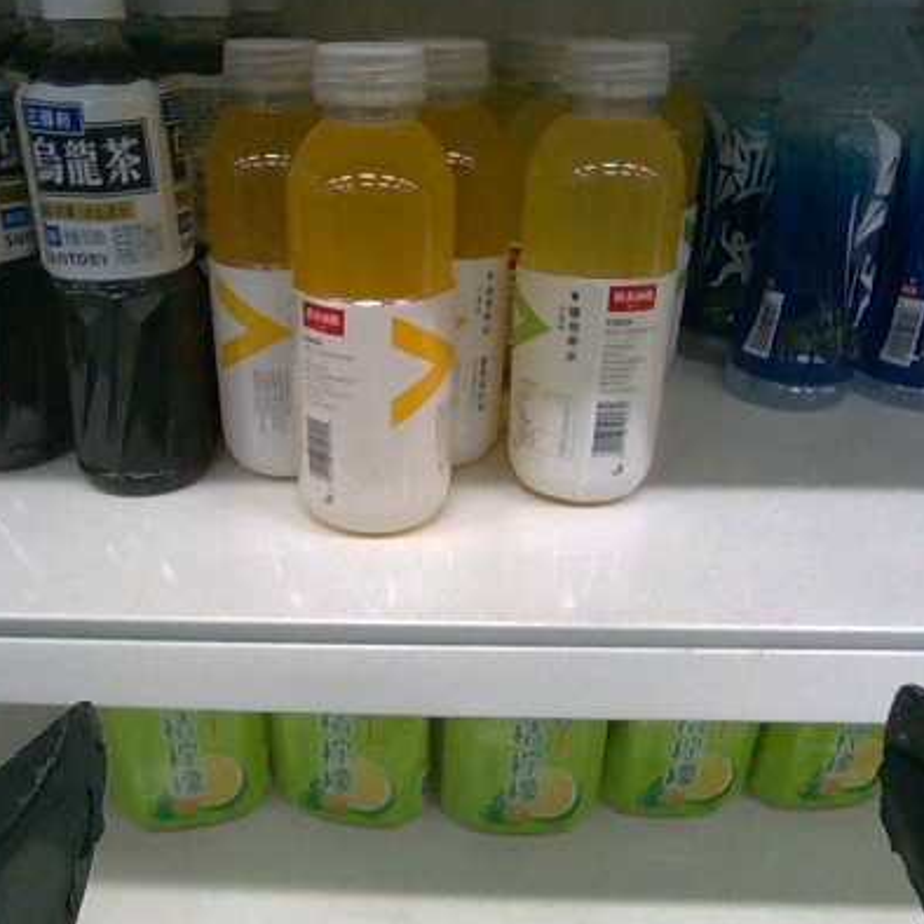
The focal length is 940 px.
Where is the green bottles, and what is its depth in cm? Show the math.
Location: (514, 763)
Edge pixels: (439, 776), (599, 776)
Span in the image = 599 - 439 = 160 px
Real span ≈ 9.6 cm
Distance = focal length · real span / span in the image = 940 · 9.6 / 160 = 56.4 cm
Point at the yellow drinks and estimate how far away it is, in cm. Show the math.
Location: (374, 284)
Edge pixels: (371, 43), (371, 533)
Span in the image = 533 - 43 = 490 px
Real span ≈ 18.3 cm
Distance = focal length · real span / span in the image = 940 · 18.3 / 490 = 35.1 cm
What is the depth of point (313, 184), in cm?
33.5
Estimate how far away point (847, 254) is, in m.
0.480
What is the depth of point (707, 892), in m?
0.548
